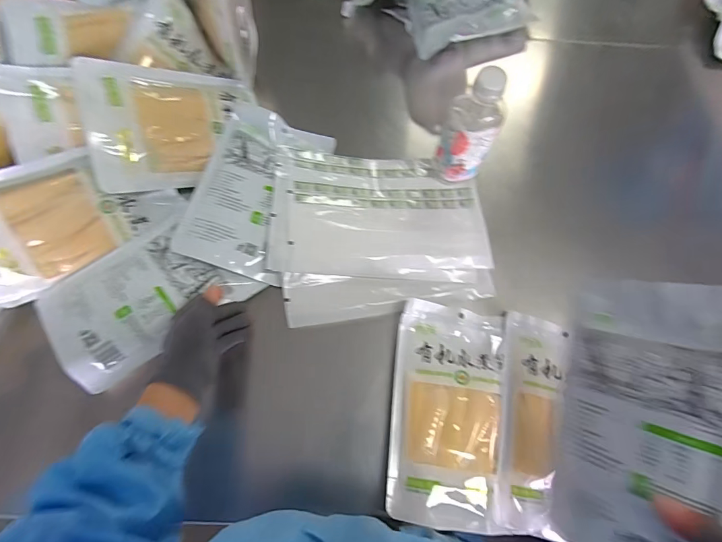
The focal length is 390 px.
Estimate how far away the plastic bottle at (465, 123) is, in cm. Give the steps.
Edge pixels: (493, 65), (453, 182)
Real size ≈ 17.0 cm
Size in the image = √((493 − 453)² + (182 − 65)²) = 124 px
Distance from the camera = focal length × real size ÷ size in the image = 390 × 17.0 ÷ 124 = 53.5 cm
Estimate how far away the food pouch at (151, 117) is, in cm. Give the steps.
Edge pixels: (75, 98), (254, 99)
Real size ≈ 24.7 cm
Size in the image = √((254 − 75)² + (99 − 98)²) = 179 px
Distance from the camera = focal length × real size ÷ size in the image = 390 × 24.7 ÷ 179 = 53.8 cm
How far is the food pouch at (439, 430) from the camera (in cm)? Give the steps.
Edge pixels: (446, 306), (446, 530)
Real size ≈ 26.8 cm
Size in the image = 530 − 306 = 224 px
Distance from the camera = focal length × real size ÷ size in the image = 390 × 26.8 ÷ 224 = 46.7 cm
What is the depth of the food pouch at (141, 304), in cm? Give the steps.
Edge pixels: (79, 386), (247, 277)
Real size ≈ 25.8 cm
Size in the image = √((247 − 79)² + (386 − 277)²) = 200 px
Distance from the camera = focal length × real size ÷ size in the image = 390 × 25.8 ÷ 200 = 50.3 cm
